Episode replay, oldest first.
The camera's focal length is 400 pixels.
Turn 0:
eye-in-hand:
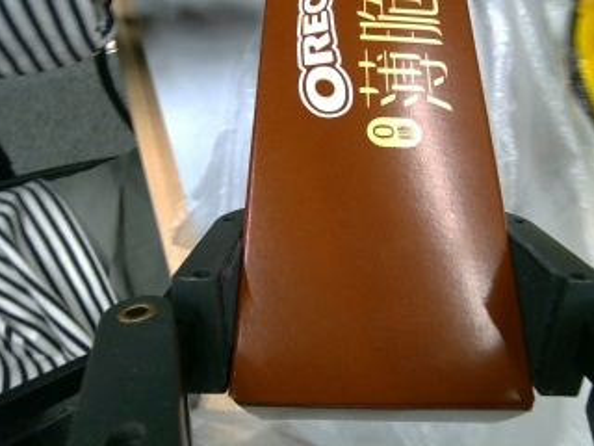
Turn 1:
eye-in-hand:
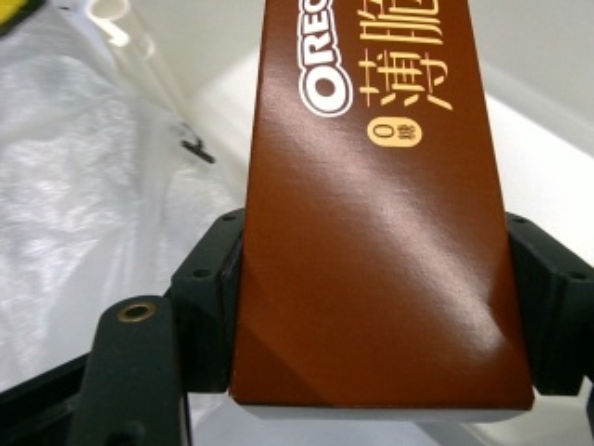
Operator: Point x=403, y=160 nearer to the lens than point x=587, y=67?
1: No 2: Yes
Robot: 2
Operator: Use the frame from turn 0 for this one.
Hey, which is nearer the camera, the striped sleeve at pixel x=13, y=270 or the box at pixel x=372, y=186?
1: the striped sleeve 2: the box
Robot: 2
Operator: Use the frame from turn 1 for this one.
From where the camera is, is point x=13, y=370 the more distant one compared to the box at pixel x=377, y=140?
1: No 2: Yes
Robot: 2
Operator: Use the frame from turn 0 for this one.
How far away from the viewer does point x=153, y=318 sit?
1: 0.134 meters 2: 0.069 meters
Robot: 2
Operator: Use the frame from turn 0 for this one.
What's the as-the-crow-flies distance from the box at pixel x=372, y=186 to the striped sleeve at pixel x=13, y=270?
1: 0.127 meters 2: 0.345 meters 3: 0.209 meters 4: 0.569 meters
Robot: 2
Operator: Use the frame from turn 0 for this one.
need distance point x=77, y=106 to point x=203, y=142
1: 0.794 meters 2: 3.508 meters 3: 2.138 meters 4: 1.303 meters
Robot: 4
